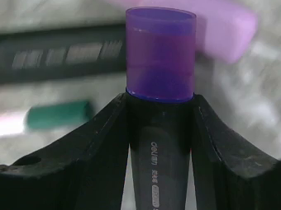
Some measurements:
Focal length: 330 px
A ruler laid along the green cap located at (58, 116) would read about 3 cm.
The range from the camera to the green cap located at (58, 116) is 15 cm.
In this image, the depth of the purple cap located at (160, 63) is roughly 12 cm.
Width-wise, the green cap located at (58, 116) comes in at 1 cm.
